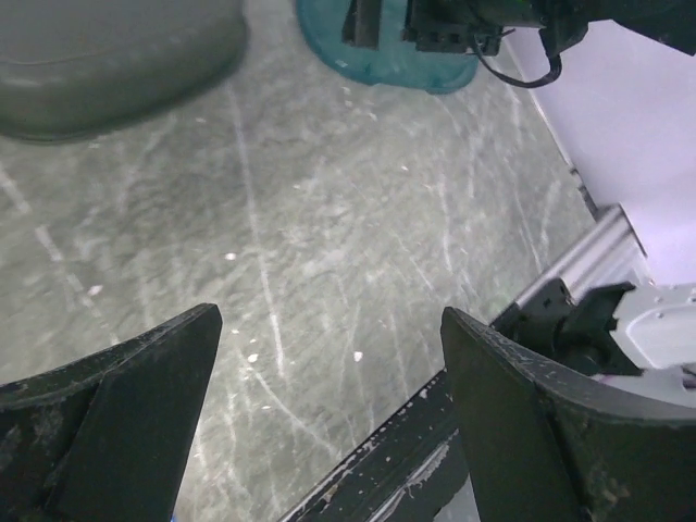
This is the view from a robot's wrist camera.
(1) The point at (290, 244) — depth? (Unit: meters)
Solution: 0.417 m, roughly.
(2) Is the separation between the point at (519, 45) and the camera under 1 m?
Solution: yes
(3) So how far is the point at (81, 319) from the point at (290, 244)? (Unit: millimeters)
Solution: Just about 188 mm.
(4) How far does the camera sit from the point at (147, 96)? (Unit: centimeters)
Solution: The point at (147, 96) sits about 35.5 cm away.
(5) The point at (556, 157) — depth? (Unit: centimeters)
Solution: I'd say 60.6 cm.
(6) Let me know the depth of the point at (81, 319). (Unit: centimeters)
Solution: I'd estimate 33.5 cm.
